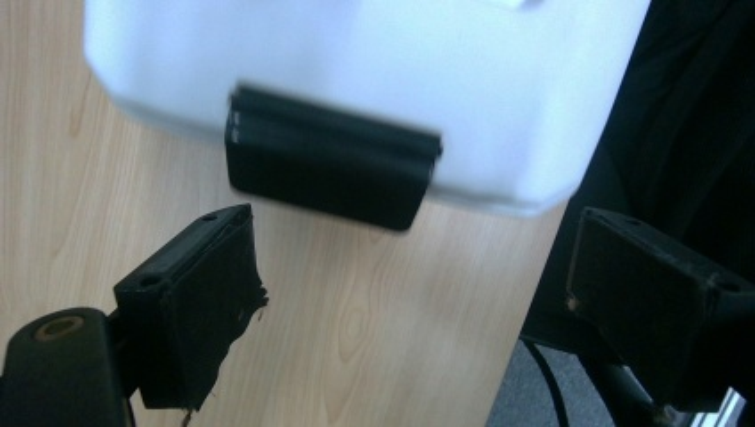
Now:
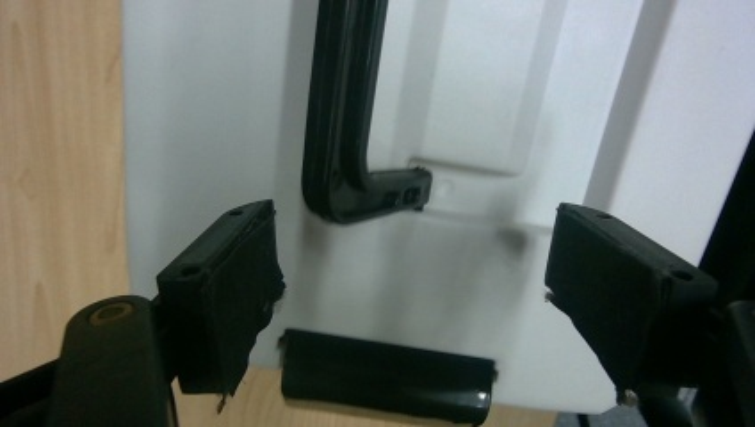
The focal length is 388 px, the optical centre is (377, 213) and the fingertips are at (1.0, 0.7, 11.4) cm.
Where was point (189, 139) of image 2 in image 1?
out of view
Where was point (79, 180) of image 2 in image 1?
[50, 57]
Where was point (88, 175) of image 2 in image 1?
[60, 52]
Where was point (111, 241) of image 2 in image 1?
[76, 126]
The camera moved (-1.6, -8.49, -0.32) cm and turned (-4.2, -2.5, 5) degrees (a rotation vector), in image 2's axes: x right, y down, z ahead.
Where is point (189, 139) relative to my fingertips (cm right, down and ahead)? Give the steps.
In image 1: out of view, so can't triangulate
Depth by eye: about 10.4 cm
Right of the camera = (x - centre x) * depth / focal length = (189 - 377) * 10.4 / 388 = -5.0 cm
Down from the camera = (y - centre y) * depth / focal length = (139 - 213) * 10.4 / 388 = -2.0 cm
From the fingertips = (right, down, depth) - fingertips = (-5.0, -2.0, 10.4) - (1.0, 0.7, 11.4) = (-6.0, -2.7, -1.0) cm
Between the fingers? no
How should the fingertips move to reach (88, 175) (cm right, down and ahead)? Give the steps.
In image 1: (60, 52)
Lens distortion: small
Without the rotation = (60, 52) rotated by (4.2, 2.5, -5) degrees = (64, 52)
Shift in y = 52 - 175 = -123 px
Pixels from centre = 52 - 213 = -161 px
Depth = (focal length * move down - pixels from centre * move ahead) / shift = (388 * (-8.49) - (-161) * (-0.32)) / (-123) = (-3294.12 - 51.52) / (-123) = -3345.64 / (-123) = 27.2 cm
Right of the camera: about -20.6 cm
Down from the camera: about -2.7 cm
From the fingertips = (right, down, depth) - fingertips = (-20.6, -2.7, 27.2) - (1.0, 0.7, 11.4) = (-21.6, -3.4, 15.8) cm
Between the fingers? no
